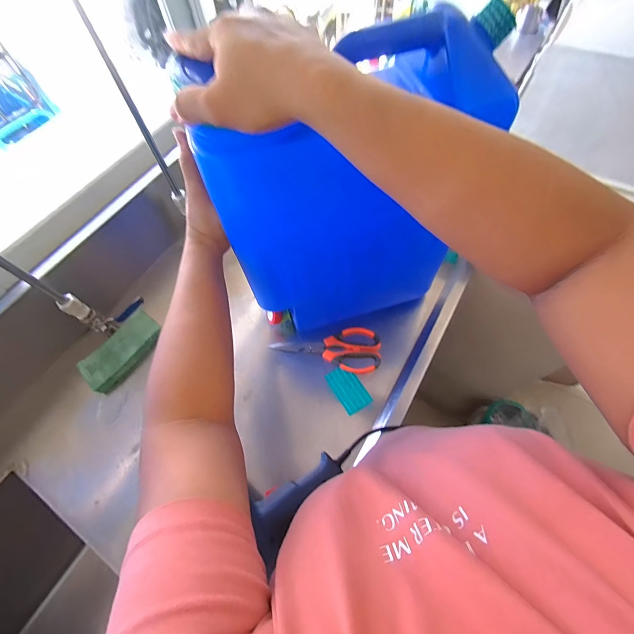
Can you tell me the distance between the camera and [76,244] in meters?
0.54

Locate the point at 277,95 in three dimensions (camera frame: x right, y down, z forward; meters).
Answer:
(-0.026, -0.146, 0.214)

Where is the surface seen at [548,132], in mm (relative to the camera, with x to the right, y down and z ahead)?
(586, -467, 818)

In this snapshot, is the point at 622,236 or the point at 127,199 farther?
the point at 127,199

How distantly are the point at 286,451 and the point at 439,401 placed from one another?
829 mm

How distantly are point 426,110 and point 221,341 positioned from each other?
0.28 meters

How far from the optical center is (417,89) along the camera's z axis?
33.8 centimetres

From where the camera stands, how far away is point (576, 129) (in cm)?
81.9

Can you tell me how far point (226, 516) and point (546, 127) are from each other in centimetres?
107.2

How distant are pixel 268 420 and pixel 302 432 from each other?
10.6 cm

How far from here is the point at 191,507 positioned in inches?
8.58

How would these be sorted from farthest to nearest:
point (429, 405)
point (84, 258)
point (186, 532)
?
point (429, 405) > point (84, 258) > point (186, 532)

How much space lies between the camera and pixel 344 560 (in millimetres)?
190

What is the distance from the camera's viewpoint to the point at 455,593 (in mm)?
170

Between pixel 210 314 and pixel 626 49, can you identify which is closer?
pixel 210 314

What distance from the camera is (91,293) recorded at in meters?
0.71

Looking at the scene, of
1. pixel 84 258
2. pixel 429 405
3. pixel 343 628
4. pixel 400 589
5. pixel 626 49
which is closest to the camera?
pixel 343 628

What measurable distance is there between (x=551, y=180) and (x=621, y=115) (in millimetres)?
981

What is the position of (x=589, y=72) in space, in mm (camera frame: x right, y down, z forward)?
(741, -664, 877)

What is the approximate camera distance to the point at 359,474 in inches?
10.56

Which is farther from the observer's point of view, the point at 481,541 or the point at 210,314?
the point at 210,314

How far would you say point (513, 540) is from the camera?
0.568 feet

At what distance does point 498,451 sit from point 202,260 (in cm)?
32.9
